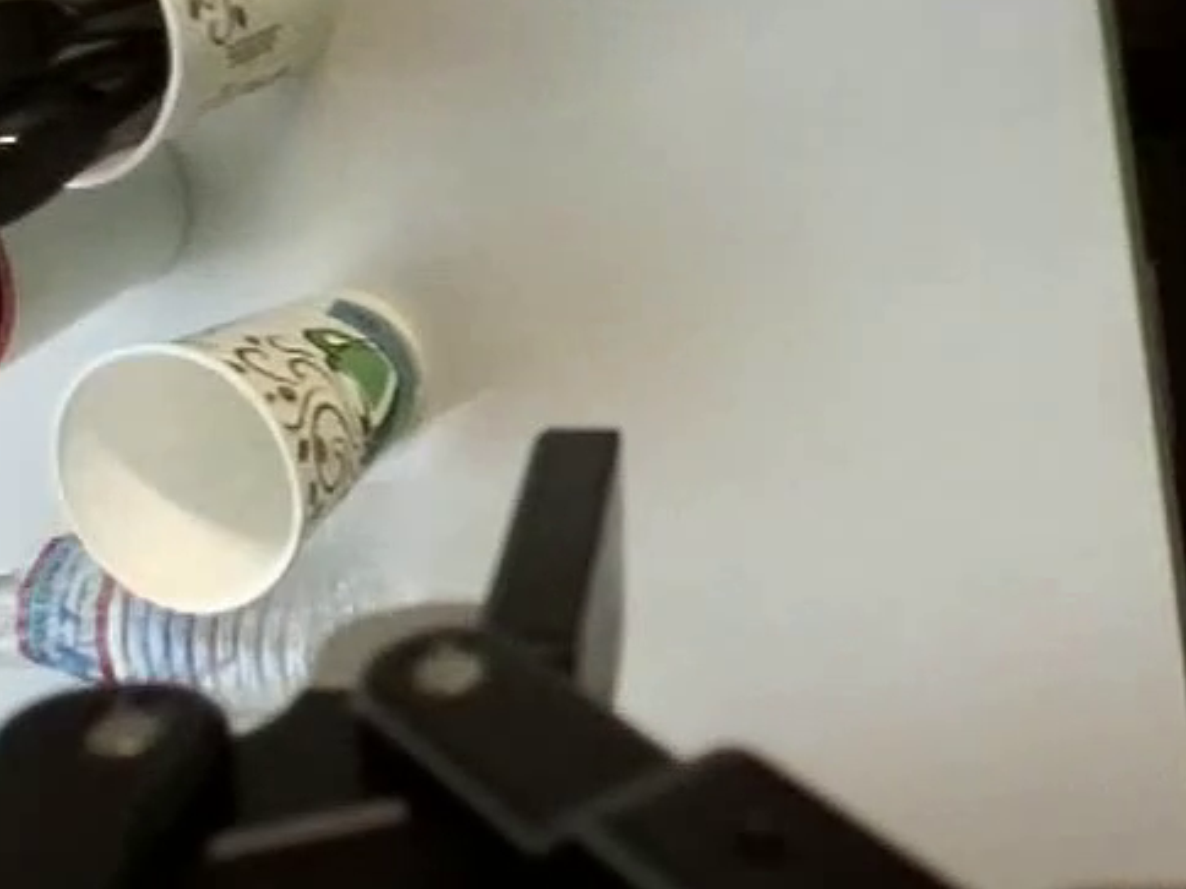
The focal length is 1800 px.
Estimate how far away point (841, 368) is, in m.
0.597
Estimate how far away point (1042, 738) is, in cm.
61.3
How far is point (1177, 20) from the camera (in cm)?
136.0
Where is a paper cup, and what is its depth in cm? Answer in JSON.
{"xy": [226, 422], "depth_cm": 58.1}
